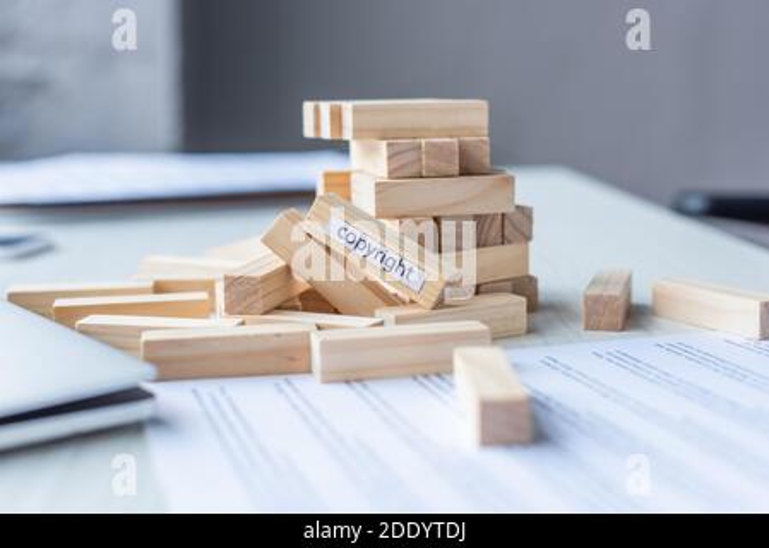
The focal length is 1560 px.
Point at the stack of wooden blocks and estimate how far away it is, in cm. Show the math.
Pixel: (432, 184)
Edges: (307, 101), (536, 279)
Size in pixels = √((536 − 307)² + (279 − 101)²) = 290 px
Actual size ≈ 12.8 cm
Distance = focal length × actual size / size in pixels = 1560 × 12.8 / 290 = 68.9 cm
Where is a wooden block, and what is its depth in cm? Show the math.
Pixel: (391, 350)
Edges: (312, 360), (490, 338)
Size in pixels = √((490 − 312)² + (360 − 338)²) = 179 px
Actual size ≈ 6.9 cm
Distance = focal length × actual size / size in pixels = 1560 × 6.9 / 179 = 60.1 cm
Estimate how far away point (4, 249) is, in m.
0.88
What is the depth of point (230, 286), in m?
0.65
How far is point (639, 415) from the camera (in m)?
0.56
